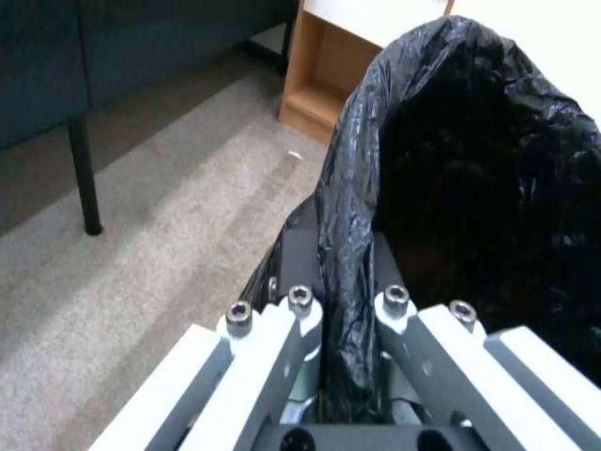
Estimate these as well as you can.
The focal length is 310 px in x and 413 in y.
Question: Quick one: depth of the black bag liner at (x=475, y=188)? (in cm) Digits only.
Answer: 20.1

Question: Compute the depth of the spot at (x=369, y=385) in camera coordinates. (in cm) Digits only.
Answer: 8.1

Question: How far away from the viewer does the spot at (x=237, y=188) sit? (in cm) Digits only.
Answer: 76.5

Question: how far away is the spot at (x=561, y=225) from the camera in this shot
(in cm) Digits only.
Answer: 18.7

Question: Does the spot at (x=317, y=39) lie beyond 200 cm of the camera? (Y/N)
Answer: N

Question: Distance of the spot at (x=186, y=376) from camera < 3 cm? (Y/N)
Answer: N

